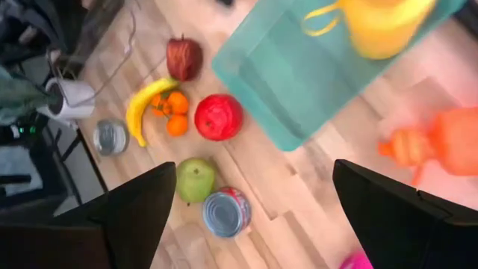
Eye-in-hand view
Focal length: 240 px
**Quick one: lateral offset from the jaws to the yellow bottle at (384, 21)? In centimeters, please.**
Probably 11.2 centimeters to the right.

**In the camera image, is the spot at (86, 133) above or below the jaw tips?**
The spot at (86, 133) appears above the jaw tips in the camera image.

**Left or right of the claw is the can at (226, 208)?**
Should be left.

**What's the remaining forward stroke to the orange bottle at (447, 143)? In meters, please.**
0.138 meters in the pointing direction.

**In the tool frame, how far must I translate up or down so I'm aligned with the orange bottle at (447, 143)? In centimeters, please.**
It's 4.1 centimeters down in the gripper's frame.

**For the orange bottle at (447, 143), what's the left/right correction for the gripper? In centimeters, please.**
Roughly 20.9 centimeters to the right.

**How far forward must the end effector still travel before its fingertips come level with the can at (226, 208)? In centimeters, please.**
The can at (226, 208) is 25.4 centimeters ahead.

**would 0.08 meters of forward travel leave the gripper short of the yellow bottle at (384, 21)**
yes

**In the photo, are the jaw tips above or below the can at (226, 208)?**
The jaw tips appear above the can at (226, 208) in the photo.

